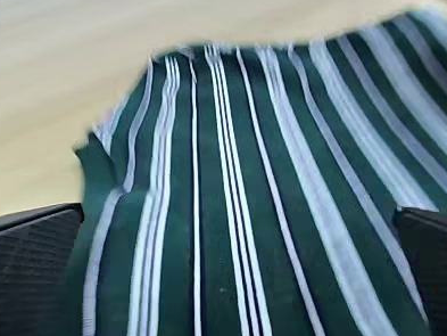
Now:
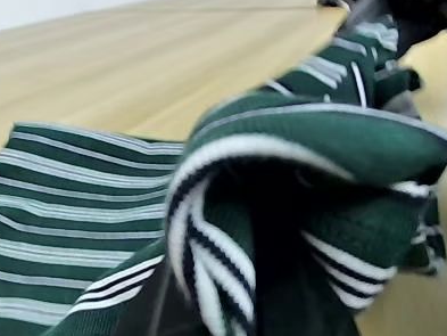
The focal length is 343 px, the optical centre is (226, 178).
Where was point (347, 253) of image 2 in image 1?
moved
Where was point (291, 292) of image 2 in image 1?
on the gripper
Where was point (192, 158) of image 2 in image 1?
moved
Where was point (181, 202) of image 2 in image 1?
moved
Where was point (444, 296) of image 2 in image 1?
out of view
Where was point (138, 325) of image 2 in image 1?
on the gripper
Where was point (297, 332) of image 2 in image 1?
on the gripper
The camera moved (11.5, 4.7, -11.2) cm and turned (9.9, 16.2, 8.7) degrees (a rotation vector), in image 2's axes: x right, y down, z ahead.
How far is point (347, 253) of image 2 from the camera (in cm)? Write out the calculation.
Same point in image 1: it moved, so can't triangulate
Depth by eye ≈ 6.7 cm
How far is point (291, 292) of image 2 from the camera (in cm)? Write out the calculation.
Same point in image 1: it moves with the camera, so can't triangulate
Depth by eye ≈ 6.0 cm
